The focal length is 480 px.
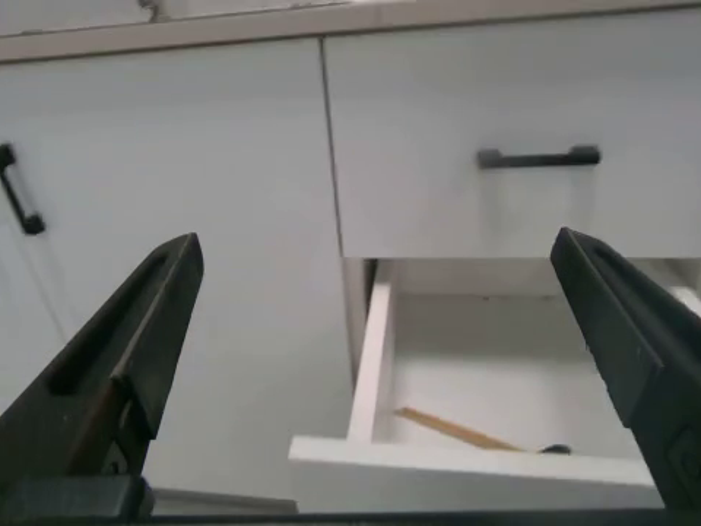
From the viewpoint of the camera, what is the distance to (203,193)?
0.493 meters

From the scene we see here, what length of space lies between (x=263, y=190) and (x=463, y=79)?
0.707 ft

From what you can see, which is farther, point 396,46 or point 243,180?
point 243,180

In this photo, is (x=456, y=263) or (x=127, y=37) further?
(x=456, y=263)

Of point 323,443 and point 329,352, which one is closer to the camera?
point 323,443

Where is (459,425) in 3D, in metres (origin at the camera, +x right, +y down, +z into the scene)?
(0.118, 0.180, 0.529)

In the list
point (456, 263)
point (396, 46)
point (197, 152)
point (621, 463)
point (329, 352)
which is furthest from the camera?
point (456, 263)

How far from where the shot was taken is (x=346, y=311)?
0.549m

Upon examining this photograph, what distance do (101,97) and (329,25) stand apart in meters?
0.231

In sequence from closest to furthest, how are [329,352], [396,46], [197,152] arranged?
1. [396,46]
2. [197,152]
3. [329,352]

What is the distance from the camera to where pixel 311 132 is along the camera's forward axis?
0.452 m

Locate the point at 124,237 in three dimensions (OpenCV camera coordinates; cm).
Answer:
(-25.3, -2.8, 52.8)

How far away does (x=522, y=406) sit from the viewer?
0.555m

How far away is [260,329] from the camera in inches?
22.43

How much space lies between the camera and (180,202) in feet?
1.640

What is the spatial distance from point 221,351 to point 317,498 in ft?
1.025

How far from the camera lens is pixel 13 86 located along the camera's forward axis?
0.459 meters

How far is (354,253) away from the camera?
0.508 metres

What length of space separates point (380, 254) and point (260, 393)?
10.14 inches

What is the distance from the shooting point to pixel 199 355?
23.53 inches

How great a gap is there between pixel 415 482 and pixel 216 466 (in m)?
0.488

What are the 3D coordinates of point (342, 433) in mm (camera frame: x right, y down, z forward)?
(-14, 227, 635)

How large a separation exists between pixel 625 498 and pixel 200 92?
0.453 meters
